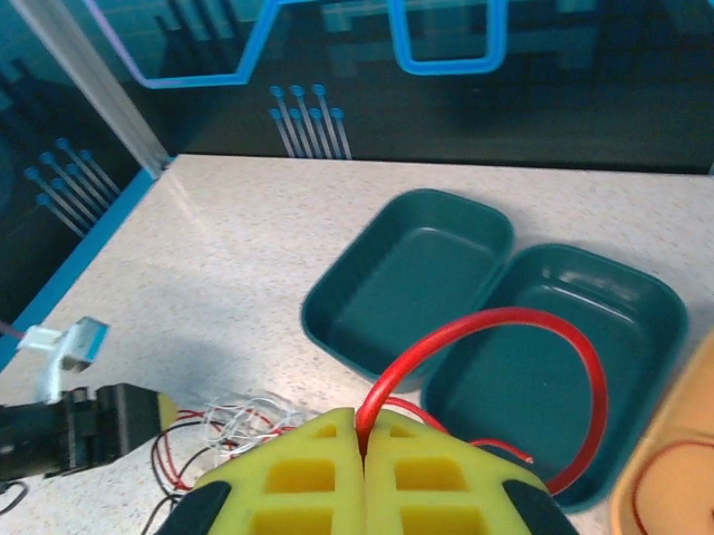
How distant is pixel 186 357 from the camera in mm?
558

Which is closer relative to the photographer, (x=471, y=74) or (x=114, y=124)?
(x=471, y=74)

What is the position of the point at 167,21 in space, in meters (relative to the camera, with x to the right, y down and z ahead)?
(-0.279, -0.367, 0.633)

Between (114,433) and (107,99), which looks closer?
(114,433)

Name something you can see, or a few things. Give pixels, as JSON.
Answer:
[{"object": "red cable", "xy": [537, 323]}]

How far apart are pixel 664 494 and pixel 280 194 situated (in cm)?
60.4

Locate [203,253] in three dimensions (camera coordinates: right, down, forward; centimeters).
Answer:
(-23.8, -2.8, 66.9)

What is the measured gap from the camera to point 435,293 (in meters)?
0.526

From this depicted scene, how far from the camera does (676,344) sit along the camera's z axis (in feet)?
1.197

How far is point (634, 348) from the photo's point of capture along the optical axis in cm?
43.1

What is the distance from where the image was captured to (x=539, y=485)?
6.2 cm

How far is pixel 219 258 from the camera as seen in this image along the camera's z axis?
0.654m

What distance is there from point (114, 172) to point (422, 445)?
91.2cm

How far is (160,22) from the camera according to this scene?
63.9 cm

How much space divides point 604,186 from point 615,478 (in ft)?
1.270

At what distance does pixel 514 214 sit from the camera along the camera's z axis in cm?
57.4

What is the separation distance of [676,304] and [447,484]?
41.3cm

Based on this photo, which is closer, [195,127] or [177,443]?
[177,443]
